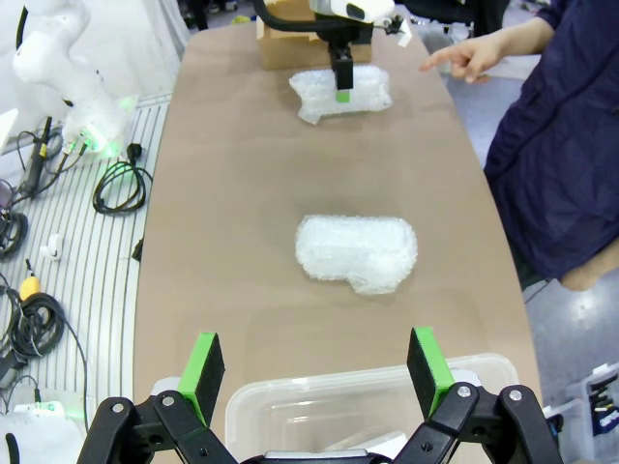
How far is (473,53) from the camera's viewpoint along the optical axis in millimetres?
524

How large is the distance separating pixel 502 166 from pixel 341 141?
0.349 meters

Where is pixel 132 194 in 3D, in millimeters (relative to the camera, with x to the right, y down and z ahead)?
(-418, -105, 754)

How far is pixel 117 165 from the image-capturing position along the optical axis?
0.782 metres

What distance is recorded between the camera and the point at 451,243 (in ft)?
1.701

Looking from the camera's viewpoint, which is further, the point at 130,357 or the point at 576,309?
the point at 576,309

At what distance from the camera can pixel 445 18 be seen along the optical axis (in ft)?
5.448

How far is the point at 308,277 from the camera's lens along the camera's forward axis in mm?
508

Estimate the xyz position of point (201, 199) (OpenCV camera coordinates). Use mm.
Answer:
(-183, -67, 577)

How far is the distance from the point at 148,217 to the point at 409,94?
55.9 centimetres

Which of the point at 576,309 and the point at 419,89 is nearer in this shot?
the point at 419,89

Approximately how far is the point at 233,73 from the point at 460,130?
50.2 cm

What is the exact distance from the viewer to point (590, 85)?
37.8cm

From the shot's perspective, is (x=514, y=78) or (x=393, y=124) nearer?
(x=393, y=124)

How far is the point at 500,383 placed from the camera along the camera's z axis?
1.139ft

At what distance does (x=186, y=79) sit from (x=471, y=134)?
5.188 ft

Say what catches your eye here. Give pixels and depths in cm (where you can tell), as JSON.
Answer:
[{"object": "clear plastic tub", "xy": [368, 390]}, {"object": "brown tabletop", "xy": [223, 243], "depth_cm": 53.9}]

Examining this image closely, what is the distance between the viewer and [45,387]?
55.5 cm
